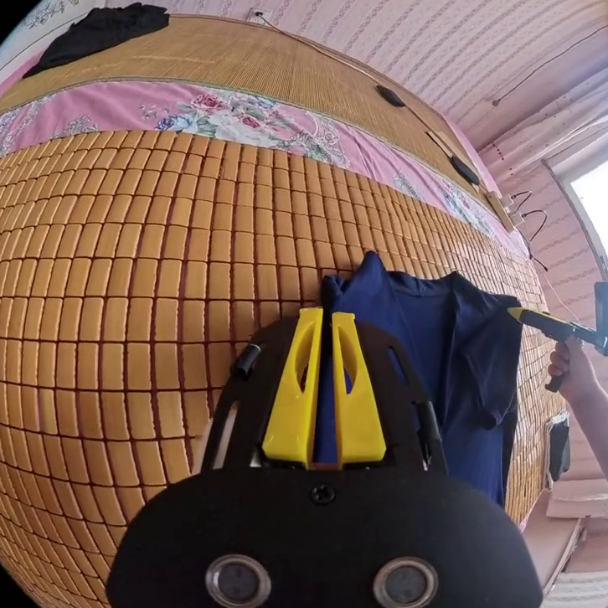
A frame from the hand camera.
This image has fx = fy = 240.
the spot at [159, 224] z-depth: 287 millimetres
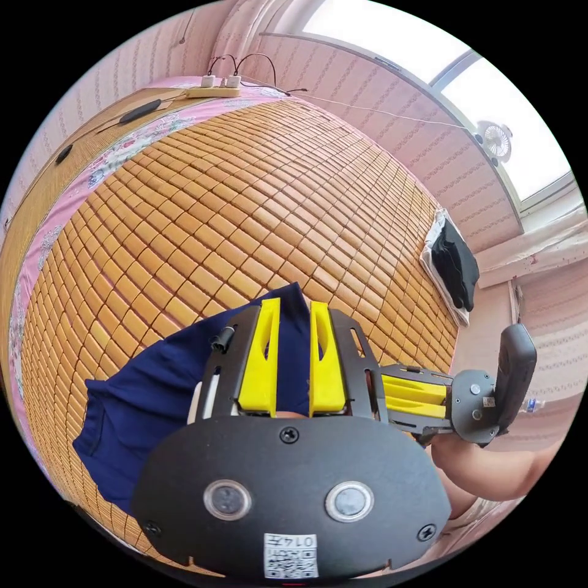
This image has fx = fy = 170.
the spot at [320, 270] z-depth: 260 millimetres
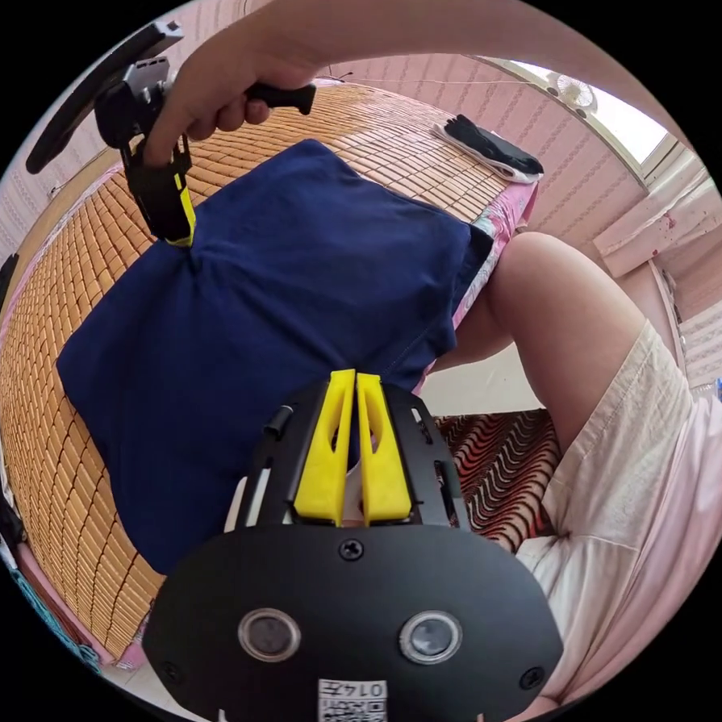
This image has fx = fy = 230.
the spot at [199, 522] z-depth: 142 millimetres
